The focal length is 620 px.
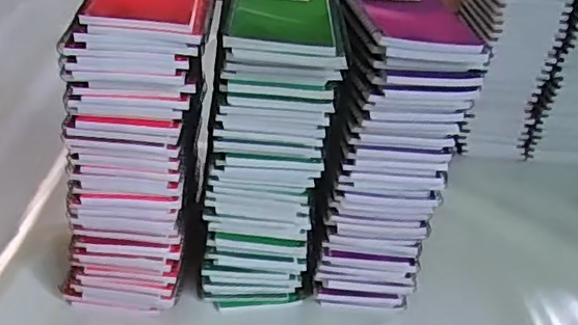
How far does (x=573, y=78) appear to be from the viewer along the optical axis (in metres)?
0.84

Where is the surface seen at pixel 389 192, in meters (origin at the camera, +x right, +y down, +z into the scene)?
(0.086, 0.026, 0.544)

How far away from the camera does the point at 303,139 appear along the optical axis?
49.7cm

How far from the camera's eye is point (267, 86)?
479 millimetres

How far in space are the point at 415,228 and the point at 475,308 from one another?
0.409 feet

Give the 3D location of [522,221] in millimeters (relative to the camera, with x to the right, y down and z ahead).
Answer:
(294, 74, 809)

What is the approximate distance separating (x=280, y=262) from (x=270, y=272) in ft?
0.05

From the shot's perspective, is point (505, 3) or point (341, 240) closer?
point (341, 240)

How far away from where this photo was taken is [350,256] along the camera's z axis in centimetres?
58.6

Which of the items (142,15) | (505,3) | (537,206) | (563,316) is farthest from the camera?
(537,206)

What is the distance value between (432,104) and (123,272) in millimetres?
303

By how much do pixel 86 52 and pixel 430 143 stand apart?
0.932ft

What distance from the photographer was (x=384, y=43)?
0.46 metres

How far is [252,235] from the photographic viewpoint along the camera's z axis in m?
0.55

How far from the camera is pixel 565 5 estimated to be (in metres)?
0.77

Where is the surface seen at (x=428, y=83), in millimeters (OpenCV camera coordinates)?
(108, -61, 488)

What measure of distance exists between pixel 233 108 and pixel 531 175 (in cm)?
56.6

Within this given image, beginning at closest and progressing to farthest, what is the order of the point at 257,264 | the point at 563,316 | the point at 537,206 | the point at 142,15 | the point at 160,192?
the point at 142,15, the point at 160,192, the point at 257,264, the point at 563,316, the point at 537,206

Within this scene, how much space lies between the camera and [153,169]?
0.51 metres

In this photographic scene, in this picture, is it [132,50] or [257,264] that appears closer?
[132,50]

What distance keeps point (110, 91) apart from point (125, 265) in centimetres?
16.6

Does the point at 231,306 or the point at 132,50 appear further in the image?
the point at 231,306

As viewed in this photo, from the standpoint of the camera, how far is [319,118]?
1.591 feet
